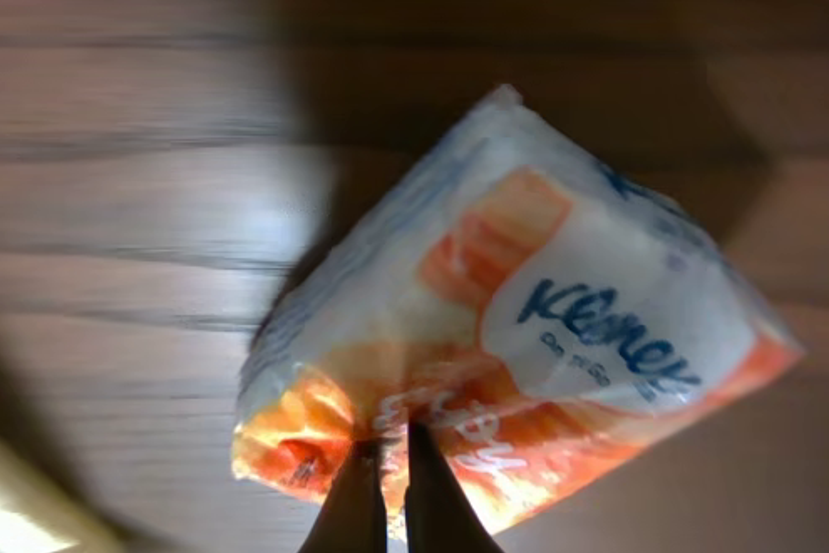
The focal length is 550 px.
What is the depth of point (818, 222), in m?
0.09
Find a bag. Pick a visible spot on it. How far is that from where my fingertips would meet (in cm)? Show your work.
Where the fingertips would meet: pixel (378, 475), depth ~ 9.5 cm
Bag: pixel (528, 312), depth ~ 7.6 cm
Forward = object depth - fingertip depth = 7.6 - 9.5 = -1.9 cm
Right of the fingertips ~ 2.1 cm
Down from the fingertips ~ -3.0 cm
Distance = sqrt(forward**2 + right**2 + down**2) = sqrt((-1.9)**2 + 2.1**2 + (-3.0)**2) = 4.1 cm
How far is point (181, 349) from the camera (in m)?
0.11
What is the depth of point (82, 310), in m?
0.10
